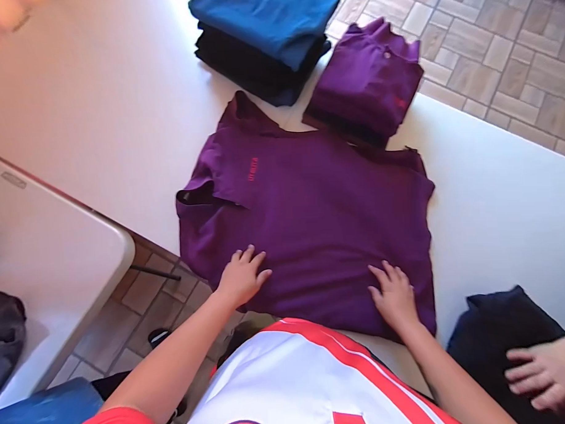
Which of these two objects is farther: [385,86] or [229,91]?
[229,91]

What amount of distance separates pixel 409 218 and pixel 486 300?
23.6 cm

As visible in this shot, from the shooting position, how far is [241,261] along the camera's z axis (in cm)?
54.4

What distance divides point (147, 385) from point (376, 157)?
65.7 centimetres

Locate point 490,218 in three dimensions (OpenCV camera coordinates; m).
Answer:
(0.697, 0.023, 0.811)

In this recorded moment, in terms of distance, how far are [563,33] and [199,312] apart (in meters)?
2.876

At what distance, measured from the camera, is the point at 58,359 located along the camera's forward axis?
1.842 ft

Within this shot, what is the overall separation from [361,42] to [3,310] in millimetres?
1021

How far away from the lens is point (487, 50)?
1677mm

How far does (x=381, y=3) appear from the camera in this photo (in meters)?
1.768

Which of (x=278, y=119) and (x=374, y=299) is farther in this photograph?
(x=278, y=119)

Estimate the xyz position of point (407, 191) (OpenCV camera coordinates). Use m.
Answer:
(0.327, -0.055, 0.637)

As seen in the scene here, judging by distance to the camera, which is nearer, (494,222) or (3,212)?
(3,212)

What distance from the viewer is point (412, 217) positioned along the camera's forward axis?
630mm

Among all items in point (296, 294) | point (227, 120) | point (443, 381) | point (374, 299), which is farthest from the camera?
point (227, 120)

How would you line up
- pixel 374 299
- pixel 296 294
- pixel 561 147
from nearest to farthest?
1. pixel 374 299
2. pixel 296 294
3. pixel 561 147

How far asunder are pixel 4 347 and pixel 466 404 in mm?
871

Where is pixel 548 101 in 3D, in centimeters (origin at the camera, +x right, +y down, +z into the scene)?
(170.1, -70.9, 155.1)

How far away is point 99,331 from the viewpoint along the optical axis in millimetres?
1186

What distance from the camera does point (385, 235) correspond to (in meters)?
0.631

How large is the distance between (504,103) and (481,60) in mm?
379

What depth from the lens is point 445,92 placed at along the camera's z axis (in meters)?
1.582

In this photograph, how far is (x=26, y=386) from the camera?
0.572 meters
